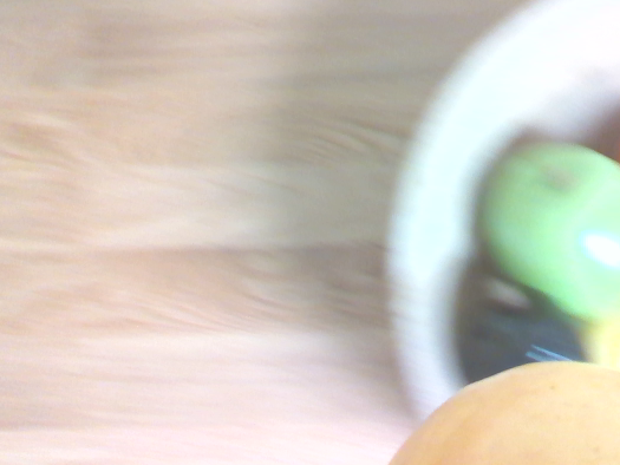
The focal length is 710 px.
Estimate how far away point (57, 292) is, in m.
0.422
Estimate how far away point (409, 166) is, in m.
0.439
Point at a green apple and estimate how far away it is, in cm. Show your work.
Location: (573, 229)
Opposite edges: (536, 289), (617, 162)
Apparent size = sqrt((617 - 536)^2 + (289 - 162)^2) = 151 px
Physical size ≈ 7.3 cm
Distance = focal length * physical size / apparent size = 710 * 7.3 / 151 = 34.3 cm
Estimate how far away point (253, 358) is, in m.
0.417
